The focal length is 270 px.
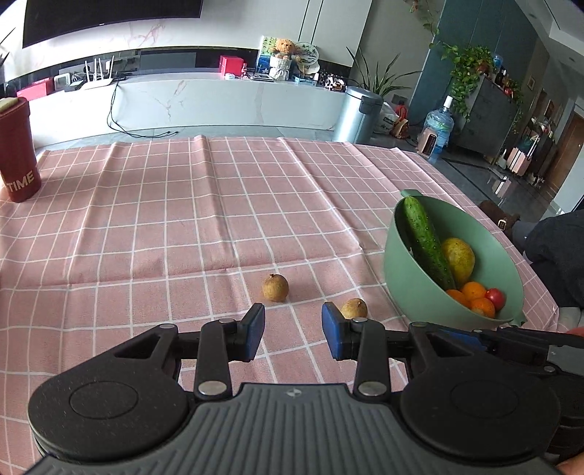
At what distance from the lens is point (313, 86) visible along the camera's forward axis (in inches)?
63.06

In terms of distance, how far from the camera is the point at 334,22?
144.8 centimetres

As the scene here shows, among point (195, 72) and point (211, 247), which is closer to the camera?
point (211, 247)

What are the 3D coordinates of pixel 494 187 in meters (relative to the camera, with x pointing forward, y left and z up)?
(2.184, -2.048, 0.577)

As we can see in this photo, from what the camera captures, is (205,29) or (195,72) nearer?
(205,29)

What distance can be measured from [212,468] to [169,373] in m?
0.04

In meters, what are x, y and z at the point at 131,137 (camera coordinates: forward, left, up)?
(1.262, 0.917, 0.601)

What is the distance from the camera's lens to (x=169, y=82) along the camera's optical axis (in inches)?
47.96

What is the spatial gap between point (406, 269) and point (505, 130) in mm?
3703

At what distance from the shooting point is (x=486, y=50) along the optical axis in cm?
162.4

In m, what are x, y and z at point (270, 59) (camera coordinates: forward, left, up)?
(1.489, 0.149, 1.209)

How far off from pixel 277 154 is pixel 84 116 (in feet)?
4.70

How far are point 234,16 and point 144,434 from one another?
1.92 metres

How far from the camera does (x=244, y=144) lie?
0.50 meters

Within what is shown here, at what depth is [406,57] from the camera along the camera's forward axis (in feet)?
5.92

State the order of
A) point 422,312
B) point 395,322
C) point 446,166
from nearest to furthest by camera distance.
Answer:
point 422,312
point 395,322
point 446,166

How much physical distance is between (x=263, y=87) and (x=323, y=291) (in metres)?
1.56

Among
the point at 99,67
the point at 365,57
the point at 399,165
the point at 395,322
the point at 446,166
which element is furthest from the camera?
the point at 446,166

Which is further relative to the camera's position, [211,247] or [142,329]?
[211,247]

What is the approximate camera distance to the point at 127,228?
283 mm

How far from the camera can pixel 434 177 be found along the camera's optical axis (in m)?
0.61

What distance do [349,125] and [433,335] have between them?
1.67 metres

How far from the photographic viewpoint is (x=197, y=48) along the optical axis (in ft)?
4.43
